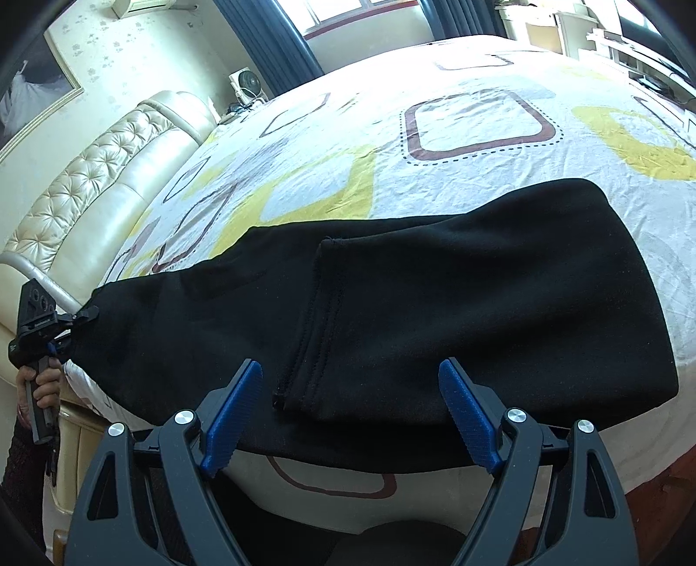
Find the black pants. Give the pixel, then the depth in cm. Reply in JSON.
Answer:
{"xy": [392, 314], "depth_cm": 16.0}

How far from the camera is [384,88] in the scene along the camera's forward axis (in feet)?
1.781

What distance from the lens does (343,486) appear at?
0.482 feet

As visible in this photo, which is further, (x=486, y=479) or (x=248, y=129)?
(x=248, y=129)

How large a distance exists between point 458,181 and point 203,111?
1.930 meters

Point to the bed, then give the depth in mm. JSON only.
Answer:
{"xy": [479, 78], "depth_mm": 401}

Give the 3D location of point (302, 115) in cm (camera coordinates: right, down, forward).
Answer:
(-13.1, -48.2, 65.2)

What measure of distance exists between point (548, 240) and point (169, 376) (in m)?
0.340

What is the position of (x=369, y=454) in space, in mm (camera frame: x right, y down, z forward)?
(12, 94, 125)

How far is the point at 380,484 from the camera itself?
137 millimetres

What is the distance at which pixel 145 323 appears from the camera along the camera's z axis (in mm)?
286

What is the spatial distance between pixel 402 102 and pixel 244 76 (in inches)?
98.12

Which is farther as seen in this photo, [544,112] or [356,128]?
[356,128]

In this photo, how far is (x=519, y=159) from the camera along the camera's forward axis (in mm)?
219

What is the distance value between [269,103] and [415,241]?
154.2 cm

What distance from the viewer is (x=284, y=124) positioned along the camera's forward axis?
669 mm

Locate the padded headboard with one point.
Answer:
[100, 174]

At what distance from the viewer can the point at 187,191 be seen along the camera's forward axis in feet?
2.450

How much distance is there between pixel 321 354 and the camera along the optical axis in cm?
16.6

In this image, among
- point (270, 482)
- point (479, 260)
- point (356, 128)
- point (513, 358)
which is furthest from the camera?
point (356, 128)
